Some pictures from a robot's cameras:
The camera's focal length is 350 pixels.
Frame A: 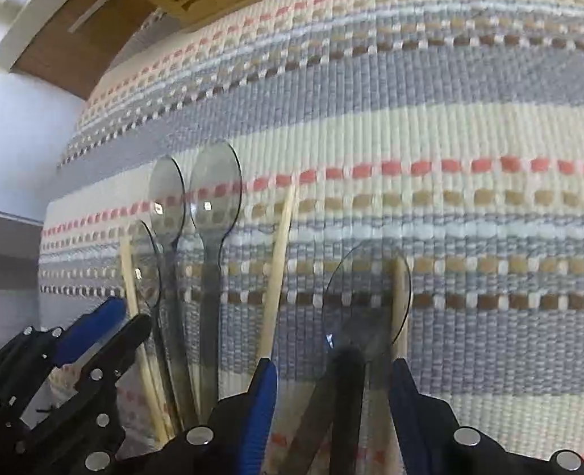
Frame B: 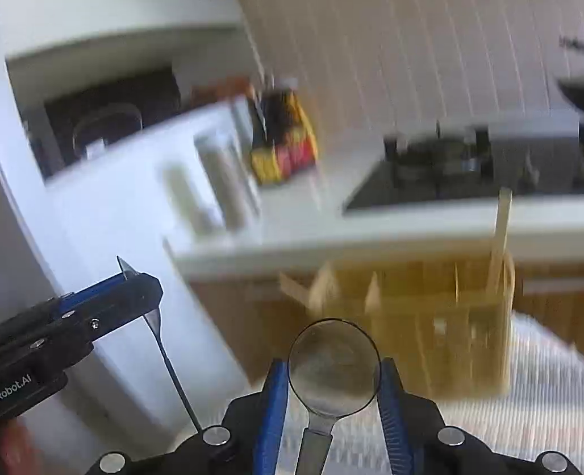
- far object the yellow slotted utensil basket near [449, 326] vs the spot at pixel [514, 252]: the spot at pixel [514, 252]
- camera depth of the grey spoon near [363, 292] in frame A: 142 mm
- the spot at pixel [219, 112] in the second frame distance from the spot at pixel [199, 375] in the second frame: 636 mm
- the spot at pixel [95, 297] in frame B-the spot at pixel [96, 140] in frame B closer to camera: the spot at pixel [95, 297] in frame B
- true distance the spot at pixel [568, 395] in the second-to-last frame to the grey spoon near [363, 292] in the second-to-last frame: 99 mm
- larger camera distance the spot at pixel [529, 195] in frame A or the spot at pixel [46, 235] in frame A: the spot at pixel [46, 235] in frame A
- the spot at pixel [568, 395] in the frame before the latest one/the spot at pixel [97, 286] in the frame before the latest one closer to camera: the spot at pixel [568, 395] in the frame before the latest one
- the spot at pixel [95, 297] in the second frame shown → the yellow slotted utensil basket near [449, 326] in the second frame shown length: 262 mm
